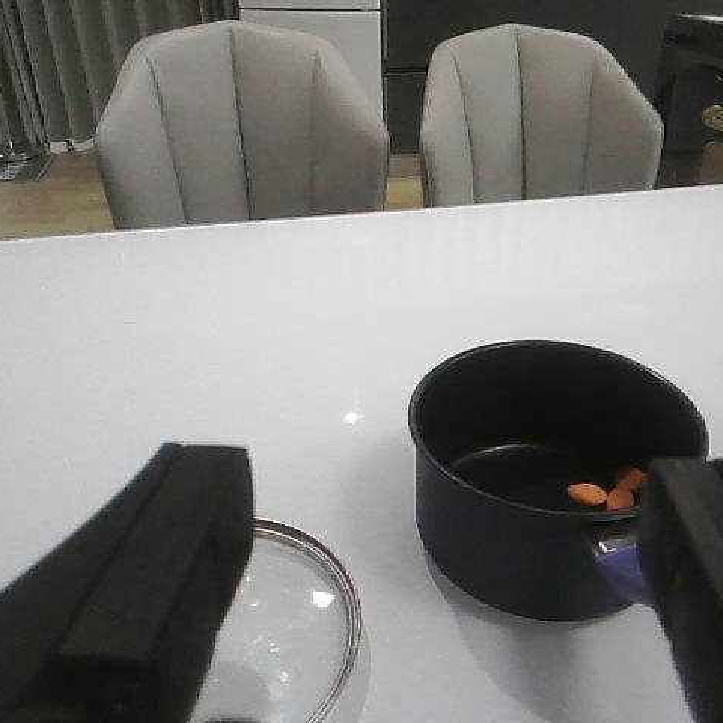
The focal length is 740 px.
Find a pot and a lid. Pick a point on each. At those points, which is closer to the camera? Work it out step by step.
Pot: pixel (514, 420), depth ≈ 51.5 cm
Lid: pixel (286, 648), depth ≈ 38.9 cm
Depths: 38.9 < 51.5
Answer: lid
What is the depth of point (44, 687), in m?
0.068
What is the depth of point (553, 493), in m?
0.490
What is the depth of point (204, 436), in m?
0.542
